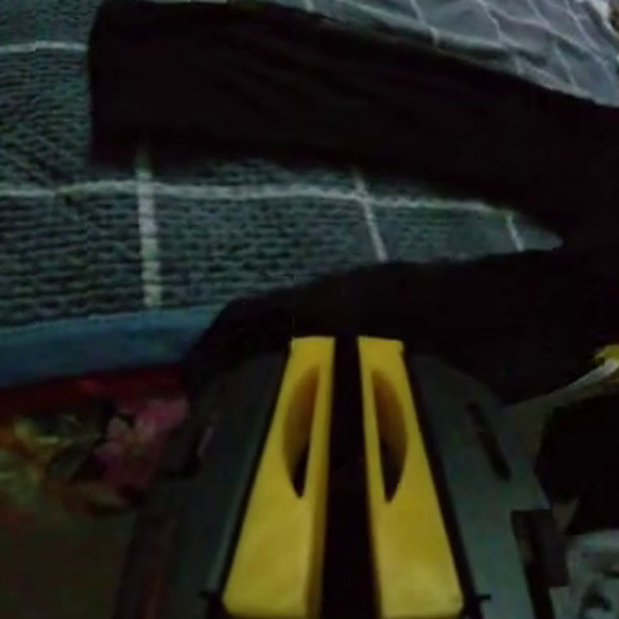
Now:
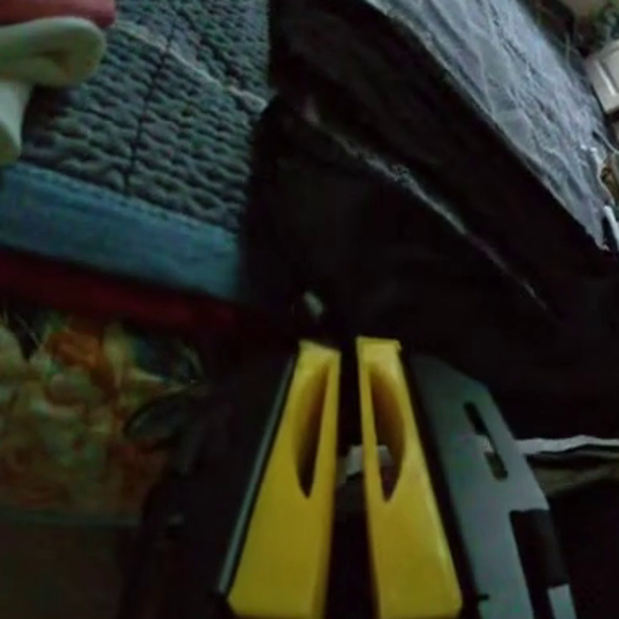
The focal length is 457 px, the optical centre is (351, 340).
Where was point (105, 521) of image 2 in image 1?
[66, 532]
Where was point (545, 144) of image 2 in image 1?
[517, 17]
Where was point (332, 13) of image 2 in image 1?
[163, 37]
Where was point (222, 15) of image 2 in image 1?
[42, 123]
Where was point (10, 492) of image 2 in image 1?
[1, 528]
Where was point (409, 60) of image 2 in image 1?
[266, 31]
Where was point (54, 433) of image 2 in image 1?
[7, 490]
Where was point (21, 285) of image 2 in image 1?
out of view
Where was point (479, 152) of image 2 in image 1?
[383, 81]
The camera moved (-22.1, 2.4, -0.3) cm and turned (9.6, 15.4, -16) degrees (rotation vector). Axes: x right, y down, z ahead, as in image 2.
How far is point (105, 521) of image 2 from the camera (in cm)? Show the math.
Same point in image 1: (66, 532)
Lens distortion: too large to triangulate
Depth ≈ 22.1 cm
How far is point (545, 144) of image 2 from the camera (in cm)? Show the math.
Same point in image 1: (517, 17)
Lens distortion: too large to triangulate
Depth ≈ 109.3 cm
